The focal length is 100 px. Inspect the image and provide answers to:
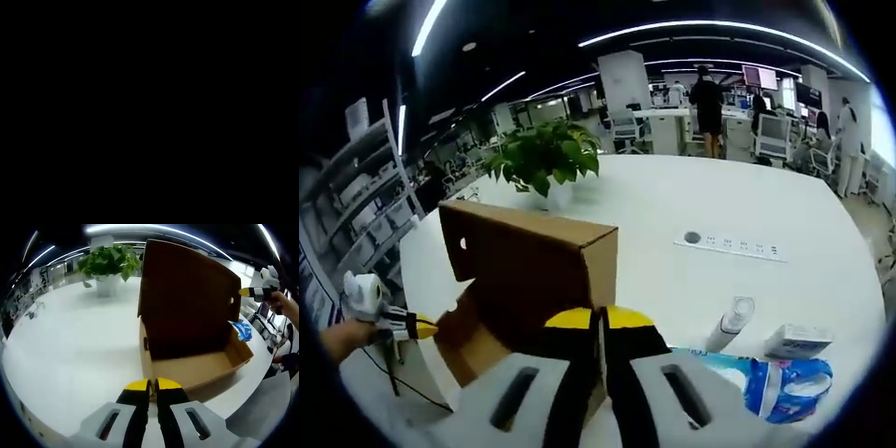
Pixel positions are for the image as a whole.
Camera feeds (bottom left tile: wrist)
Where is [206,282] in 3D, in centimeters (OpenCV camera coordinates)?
(12.5, -12.3, 18.2)

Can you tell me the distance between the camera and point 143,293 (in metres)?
0.178

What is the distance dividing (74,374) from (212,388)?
0.338 meters

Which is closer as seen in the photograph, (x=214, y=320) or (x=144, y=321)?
(x=144, y=321)

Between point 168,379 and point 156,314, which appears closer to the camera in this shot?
point 168,379

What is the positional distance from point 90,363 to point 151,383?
176 millimetres

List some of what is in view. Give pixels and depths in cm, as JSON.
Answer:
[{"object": "white table", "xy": [74, 350], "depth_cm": 21.0}]

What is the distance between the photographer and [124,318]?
0.342 meters

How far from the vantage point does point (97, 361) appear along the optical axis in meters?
0.206

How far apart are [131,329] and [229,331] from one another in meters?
0.326

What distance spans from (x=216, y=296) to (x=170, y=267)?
0.463 ft

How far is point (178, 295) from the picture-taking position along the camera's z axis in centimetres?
19.3

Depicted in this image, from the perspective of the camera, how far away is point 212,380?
0.122 meters

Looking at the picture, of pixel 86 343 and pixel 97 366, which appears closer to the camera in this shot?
pixel 97 366

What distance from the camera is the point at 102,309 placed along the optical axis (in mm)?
373

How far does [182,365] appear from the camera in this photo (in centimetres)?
21.4

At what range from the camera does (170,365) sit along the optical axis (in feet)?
0.700

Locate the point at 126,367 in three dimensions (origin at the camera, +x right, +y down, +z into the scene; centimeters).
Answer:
(-6.0, 7.3, 21.0)
